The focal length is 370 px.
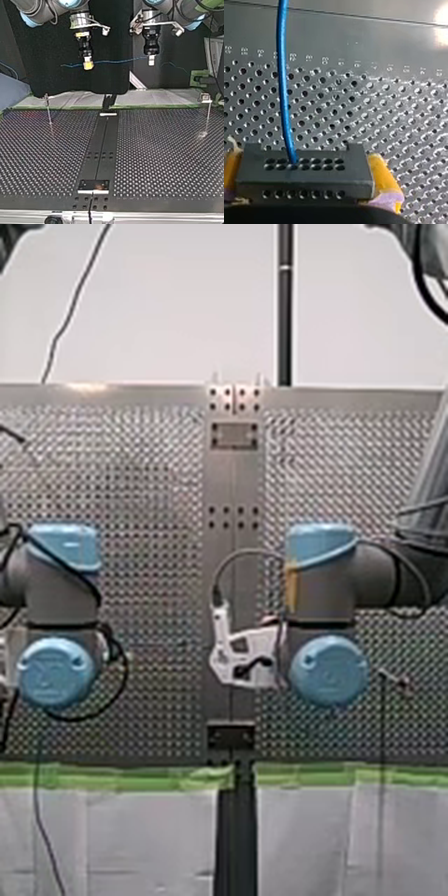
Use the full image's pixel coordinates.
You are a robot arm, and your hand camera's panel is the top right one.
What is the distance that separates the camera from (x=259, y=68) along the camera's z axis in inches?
17.96

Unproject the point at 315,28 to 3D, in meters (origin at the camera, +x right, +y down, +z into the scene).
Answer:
(-0.024, -0.100, 0.445)

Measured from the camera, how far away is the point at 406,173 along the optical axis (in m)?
0.512

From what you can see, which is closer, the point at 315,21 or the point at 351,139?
the point at 315,21

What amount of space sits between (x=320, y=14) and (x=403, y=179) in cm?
24.4

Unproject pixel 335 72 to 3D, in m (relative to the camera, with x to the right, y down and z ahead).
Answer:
(-0.001, -0.048, 0.464)

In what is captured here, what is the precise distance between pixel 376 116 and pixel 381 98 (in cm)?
2.4

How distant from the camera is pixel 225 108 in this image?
1.539ft

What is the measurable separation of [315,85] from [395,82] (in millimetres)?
99

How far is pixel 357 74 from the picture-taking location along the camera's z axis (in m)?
0.466

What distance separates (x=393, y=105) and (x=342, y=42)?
0.102 meters

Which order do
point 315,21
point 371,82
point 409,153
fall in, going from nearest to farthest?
point 315,21
point 371,82
point 409,153

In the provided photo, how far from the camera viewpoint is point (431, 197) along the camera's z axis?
0.525 meters

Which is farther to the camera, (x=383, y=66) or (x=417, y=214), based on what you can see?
(x=417, y=214)

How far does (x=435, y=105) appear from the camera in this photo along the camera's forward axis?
0.484 meters

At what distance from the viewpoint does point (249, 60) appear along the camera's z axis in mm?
452

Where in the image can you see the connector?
(302,173)

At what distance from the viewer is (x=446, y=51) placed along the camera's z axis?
1.521 ft
